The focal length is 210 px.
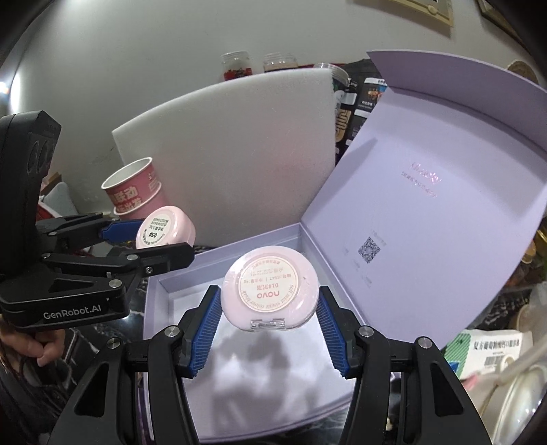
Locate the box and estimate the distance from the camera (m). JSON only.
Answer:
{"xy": [218, 255], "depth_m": 0.277}

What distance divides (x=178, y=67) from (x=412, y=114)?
50.2 centimetres

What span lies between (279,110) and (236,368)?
0.287 metres

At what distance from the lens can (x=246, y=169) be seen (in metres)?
0.256

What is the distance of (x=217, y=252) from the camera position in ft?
0.899

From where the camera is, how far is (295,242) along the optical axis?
0.983 ft

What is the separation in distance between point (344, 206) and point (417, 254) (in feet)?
0.329

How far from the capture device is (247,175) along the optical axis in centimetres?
26.1

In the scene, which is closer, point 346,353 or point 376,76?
point 346,353

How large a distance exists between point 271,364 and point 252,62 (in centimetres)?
50.6

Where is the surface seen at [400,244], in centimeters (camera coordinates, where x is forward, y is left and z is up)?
(15.4, -11.1, -0.9)

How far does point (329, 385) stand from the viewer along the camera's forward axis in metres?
0.169

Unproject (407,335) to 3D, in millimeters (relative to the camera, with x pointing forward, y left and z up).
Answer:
(125, -108, -80)

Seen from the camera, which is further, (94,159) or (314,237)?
(94,159)

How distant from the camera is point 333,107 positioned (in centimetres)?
19.2

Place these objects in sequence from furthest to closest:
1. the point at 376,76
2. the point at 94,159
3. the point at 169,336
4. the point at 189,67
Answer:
1. the point at 94,159
2. the point at 189,67
3. the point at 376,76
4. the point at 169,336

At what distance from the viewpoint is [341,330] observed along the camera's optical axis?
0.251 ft

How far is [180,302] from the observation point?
10.93 inches
